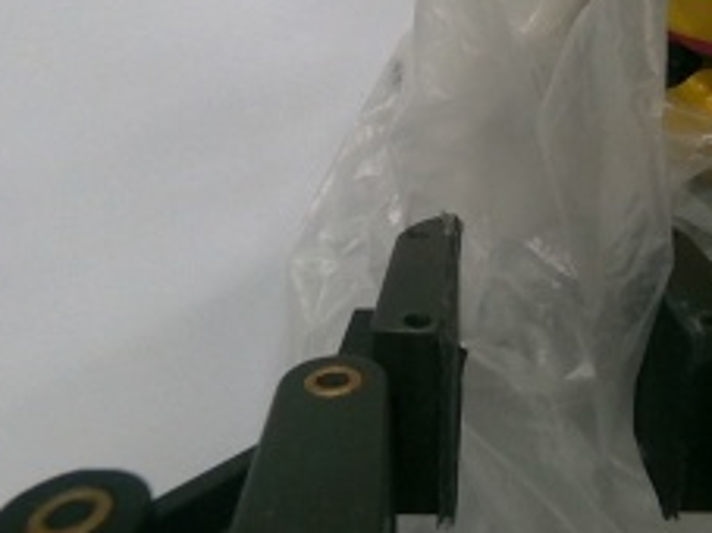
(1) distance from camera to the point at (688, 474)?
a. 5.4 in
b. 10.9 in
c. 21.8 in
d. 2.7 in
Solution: d
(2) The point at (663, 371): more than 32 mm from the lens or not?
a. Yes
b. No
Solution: a
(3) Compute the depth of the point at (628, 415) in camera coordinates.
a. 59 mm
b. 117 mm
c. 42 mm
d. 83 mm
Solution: d
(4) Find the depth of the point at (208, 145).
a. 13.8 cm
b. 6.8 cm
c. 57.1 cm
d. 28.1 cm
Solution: a
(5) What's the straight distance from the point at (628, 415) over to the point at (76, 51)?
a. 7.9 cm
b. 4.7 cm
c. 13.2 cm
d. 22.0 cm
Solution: c
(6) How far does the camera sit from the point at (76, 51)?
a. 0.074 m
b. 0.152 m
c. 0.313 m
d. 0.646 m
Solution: b
